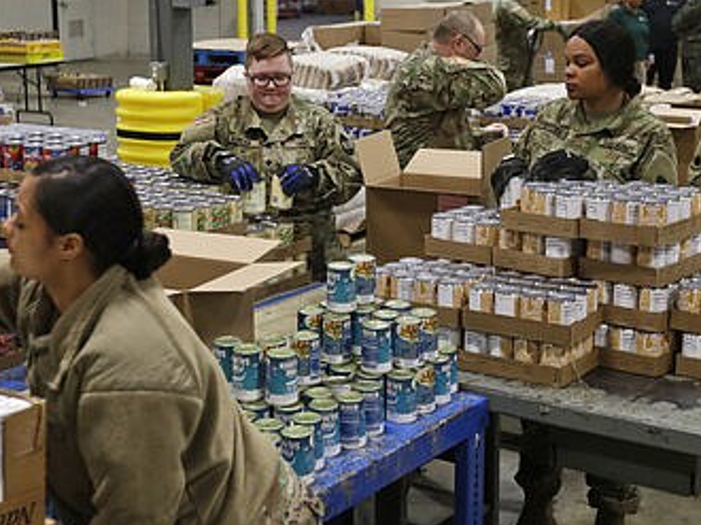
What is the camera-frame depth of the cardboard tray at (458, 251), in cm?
387.7
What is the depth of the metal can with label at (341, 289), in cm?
334.6
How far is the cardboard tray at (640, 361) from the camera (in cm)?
365.5
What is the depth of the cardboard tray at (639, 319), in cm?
362.2
